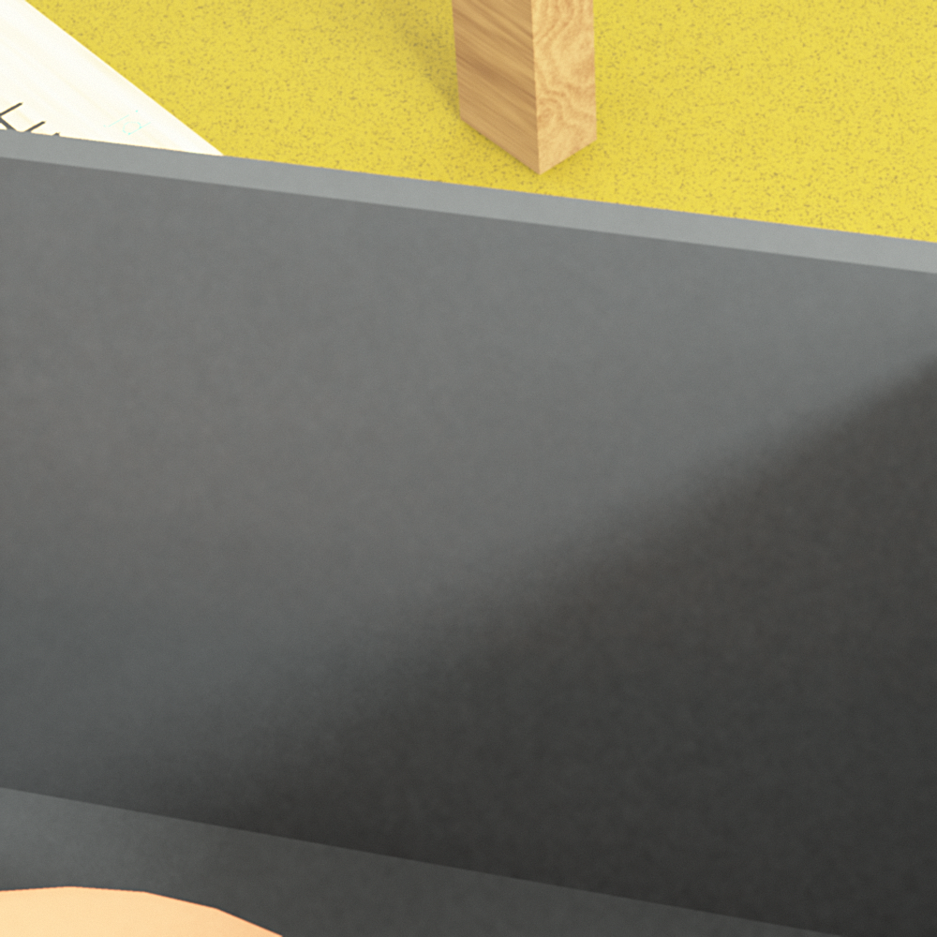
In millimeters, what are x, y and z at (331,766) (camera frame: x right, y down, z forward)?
(-33, 71, 622)

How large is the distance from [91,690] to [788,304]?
0.737 feet

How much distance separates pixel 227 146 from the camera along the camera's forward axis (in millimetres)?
2074

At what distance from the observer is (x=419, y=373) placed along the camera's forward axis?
0.51 meters

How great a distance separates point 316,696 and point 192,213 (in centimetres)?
14.8

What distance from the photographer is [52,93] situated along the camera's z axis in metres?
0.86

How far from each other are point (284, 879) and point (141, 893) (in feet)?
0.32

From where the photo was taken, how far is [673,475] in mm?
517

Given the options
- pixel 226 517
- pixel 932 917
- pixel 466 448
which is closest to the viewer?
pixel 466 448

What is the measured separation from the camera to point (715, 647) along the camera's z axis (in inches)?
21.79

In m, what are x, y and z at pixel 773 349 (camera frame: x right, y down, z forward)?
(0.056, -0.022, 0.485)

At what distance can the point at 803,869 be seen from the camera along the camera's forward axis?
0.60 m

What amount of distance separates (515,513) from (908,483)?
0.08 meters

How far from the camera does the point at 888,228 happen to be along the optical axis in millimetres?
1967

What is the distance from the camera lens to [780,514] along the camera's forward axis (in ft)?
1.70

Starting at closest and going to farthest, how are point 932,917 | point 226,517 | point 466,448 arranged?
point 466,448, point 226,517, point 932,917

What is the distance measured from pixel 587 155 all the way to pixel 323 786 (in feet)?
4.77

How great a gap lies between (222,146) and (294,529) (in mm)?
1547

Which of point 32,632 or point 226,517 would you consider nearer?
point 226,517

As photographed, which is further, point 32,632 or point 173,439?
point 32,632

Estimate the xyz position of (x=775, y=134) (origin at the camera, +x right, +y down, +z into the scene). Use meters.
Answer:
(0.240, -0.261, 2.047)

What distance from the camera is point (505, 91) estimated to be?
1998 mm

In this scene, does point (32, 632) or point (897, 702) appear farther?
point (32, 632)
